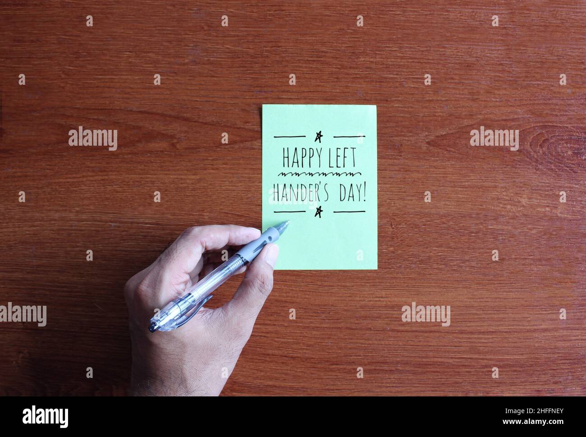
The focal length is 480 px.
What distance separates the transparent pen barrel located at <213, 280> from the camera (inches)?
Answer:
14 inches
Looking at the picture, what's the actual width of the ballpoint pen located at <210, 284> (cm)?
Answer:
1 centimetre
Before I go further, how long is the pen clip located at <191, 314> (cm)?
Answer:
4 centimetres
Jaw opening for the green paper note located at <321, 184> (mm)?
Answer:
99 millimetres
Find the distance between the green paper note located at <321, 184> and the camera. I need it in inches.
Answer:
16 inches
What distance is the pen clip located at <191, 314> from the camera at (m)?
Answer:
0.35 metres
